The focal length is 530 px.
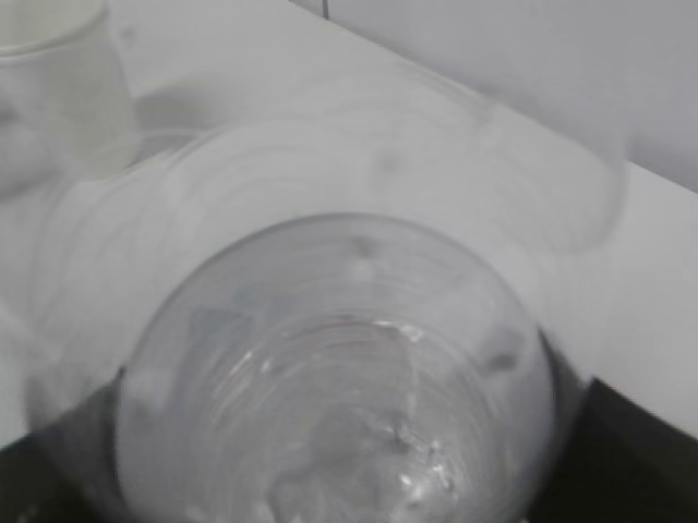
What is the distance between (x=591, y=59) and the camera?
304 mm

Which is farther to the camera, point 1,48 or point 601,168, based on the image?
point 601,168

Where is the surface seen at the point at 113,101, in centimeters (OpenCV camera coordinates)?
(-13.7, -8.1, 31.1)

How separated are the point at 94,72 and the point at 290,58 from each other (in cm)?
15.6

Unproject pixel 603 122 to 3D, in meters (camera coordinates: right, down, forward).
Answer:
(0.150, -0.071, 0.320)

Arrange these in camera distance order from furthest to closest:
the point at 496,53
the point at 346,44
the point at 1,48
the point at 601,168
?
the point at 346,44 > the point at 496,53 > the point at 601,168 > the point at 1,48

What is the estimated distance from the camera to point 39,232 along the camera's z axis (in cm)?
29.6

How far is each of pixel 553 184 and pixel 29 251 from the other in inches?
11.16

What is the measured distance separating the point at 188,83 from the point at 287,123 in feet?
0.311

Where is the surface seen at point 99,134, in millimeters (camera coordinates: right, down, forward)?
(-145, -62, 312)

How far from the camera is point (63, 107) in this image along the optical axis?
291mm

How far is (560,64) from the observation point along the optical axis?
321 mm

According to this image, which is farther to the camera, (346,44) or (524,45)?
(346,44)

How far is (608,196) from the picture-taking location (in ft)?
0.930

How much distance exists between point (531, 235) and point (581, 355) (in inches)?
2.75

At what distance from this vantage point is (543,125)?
33.3cm

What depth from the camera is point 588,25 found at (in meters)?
0.295

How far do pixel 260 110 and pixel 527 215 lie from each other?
0.619 feet

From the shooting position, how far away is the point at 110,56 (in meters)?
0.302

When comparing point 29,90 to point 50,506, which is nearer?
point 50,506

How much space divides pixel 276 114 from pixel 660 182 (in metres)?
0.232

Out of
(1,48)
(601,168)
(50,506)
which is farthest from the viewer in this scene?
(601,168)

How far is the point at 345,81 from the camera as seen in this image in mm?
381
